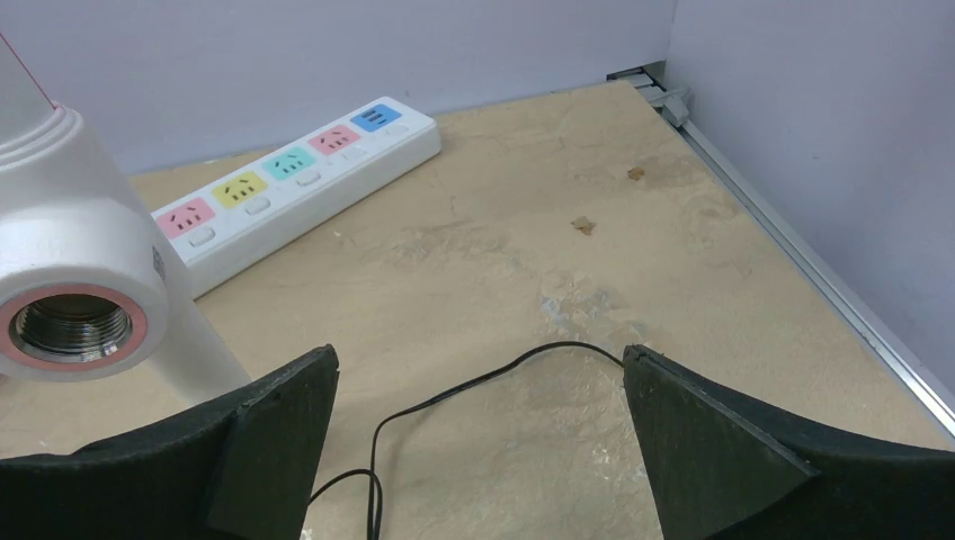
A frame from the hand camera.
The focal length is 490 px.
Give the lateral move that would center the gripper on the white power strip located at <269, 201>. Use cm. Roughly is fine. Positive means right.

-15

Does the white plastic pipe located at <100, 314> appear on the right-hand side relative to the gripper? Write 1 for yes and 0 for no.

0

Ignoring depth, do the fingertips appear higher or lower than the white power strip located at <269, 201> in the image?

lower

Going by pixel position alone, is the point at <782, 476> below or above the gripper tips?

below

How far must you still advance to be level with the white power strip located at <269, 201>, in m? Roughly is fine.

0.20

